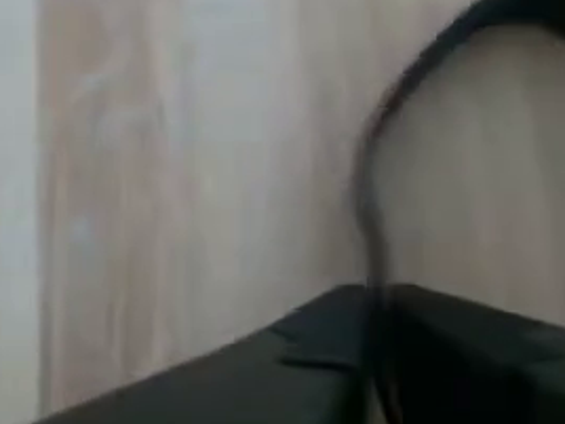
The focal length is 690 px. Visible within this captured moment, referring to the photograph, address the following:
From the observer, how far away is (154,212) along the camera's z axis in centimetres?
11.3

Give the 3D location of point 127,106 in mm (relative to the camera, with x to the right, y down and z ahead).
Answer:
(-26, -18, 115)

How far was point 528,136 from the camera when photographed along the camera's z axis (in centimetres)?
10.8

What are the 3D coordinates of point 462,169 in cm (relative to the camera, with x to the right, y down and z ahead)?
(2.9, -0.7, 10.8)

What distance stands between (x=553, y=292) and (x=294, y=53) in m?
0.057

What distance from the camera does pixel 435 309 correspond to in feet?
0.274

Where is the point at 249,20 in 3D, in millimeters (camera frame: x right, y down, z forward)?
(-5, -32, 114)

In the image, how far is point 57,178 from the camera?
115mm

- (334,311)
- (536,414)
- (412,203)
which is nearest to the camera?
(536,414)

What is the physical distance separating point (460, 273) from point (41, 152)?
7.2cm

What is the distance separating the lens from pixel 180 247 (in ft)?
0.367

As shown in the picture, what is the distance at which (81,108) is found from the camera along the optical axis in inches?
4.54

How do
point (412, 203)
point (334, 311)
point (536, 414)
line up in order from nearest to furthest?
1. point (536, 414)
2. point (334, 311)
3. point (412, 203)

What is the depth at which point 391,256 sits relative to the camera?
109 millimetres

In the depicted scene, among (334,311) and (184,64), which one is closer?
(334,311)

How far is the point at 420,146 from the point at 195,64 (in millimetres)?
40

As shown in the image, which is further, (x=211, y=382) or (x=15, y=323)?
(x=15, y=323)

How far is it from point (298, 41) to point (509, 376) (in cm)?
7.1

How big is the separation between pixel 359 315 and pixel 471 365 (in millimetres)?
19

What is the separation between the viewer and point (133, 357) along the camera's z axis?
0.111 meters

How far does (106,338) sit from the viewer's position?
11.1 cm

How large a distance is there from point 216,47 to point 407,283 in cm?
5.0

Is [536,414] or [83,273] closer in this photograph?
[536,414]
